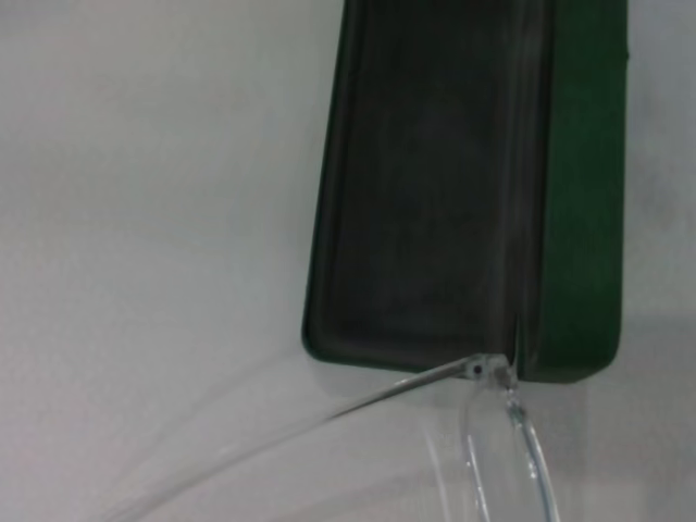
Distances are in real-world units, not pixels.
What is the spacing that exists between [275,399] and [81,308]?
0.230 ft

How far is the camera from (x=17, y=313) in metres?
0.213

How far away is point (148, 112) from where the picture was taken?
23.1cm

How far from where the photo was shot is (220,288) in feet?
0.731

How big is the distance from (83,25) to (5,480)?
0.153 meters

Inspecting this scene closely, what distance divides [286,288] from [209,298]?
0.026 m

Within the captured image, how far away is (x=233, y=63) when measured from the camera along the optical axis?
0.237m

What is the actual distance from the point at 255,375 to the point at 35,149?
0.106m

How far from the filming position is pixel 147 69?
233 millimetres

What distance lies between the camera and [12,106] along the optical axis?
22.5cm

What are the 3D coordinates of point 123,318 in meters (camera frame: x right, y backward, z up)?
(-0.076, -0.217, -0.018)

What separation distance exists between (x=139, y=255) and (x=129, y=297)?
0.015m

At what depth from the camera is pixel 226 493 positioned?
0.215 metres

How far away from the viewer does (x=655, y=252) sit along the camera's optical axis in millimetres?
246

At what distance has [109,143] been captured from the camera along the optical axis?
22.7 cm

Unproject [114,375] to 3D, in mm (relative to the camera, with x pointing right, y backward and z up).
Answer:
(-78, -214, -37)

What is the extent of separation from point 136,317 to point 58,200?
0.155ft

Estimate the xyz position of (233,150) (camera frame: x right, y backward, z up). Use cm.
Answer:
(-4.3, -23.2, 3.9)
